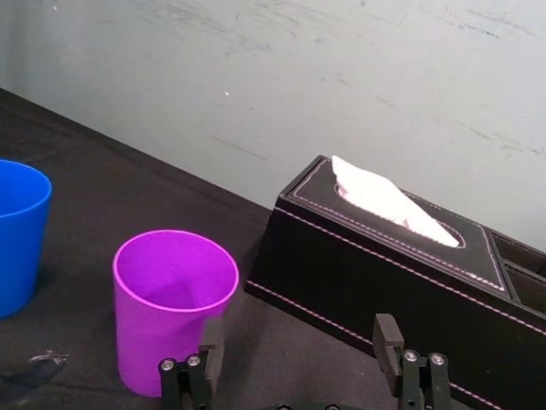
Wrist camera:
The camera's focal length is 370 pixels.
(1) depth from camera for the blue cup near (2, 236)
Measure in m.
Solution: about 0.191 metres
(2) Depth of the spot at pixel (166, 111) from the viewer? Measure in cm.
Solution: about 74.5 centimetres
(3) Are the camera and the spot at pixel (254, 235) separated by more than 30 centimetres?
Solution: yes
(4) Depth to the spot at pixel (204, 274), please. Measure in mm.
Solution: about 227 millimetres
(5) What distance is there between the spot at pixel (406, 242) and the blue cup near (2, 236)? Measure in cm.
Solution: about 24.9 centimetres
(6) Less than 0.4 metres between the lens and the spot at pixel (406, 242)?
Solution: yes
